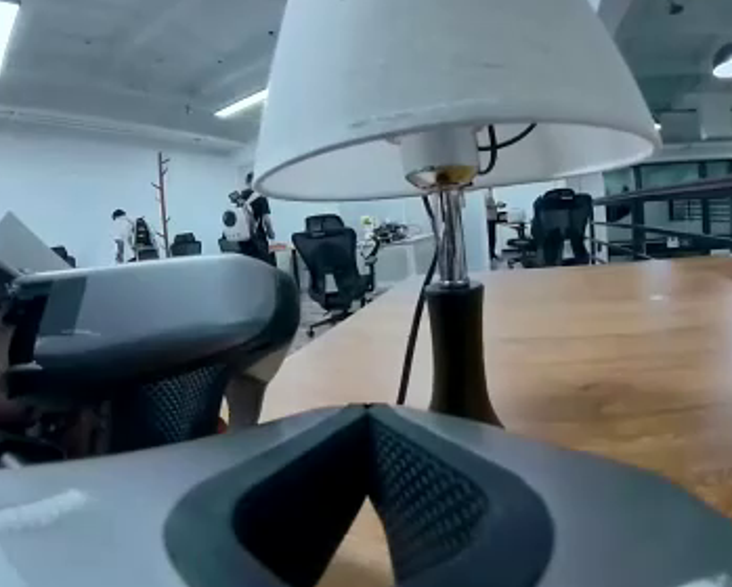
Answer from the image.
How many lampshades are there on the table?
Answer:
There is one lampshade.
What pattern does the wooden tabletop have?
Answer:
It has a light brown wood grain pattern.
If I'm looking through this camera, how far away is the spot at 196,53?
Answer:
Its depth is about 326.5 centimeters.
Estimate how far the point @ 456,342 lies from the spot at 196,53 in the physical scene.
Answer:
506.1 centimeters or so.
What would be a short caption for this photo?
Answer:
Table lamp in an open office
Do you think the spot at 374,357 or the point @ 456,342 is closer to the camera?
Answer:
The point @ 456,342, it seems.
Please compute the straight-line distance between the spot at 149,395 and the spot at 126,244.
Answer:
Just about 398.6 centimeters.
